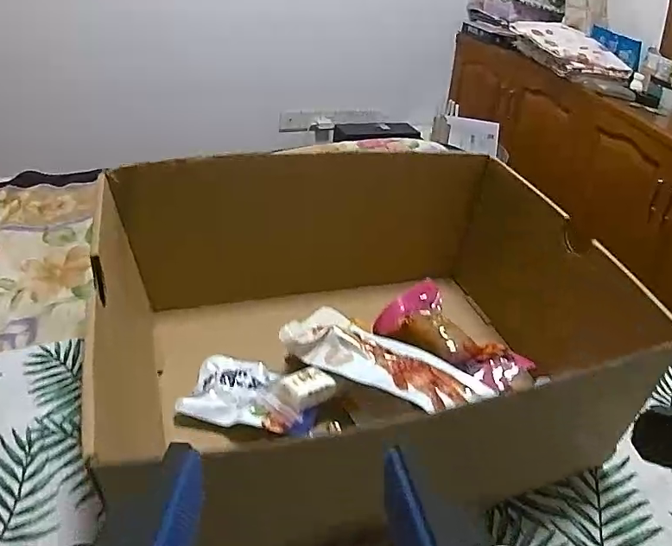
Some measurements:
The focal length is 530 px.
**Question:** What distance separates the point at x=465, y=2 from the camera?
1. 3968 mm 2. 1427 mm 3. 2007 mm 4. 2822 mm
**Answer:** 3

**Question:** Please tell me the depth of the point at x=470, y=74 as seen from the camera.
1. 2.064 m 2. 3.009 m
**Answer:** 1

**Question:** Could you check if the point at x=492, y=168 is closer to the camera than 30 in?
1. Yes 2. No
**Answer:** 1

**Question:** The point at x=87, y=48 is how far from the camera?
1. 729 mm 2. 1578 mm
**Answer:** 2

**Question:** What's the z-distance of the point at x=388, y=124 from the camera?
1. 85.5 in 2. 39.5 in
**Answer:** 1

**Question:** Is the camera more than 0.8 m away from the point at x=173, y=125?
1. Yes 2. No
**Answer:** 1

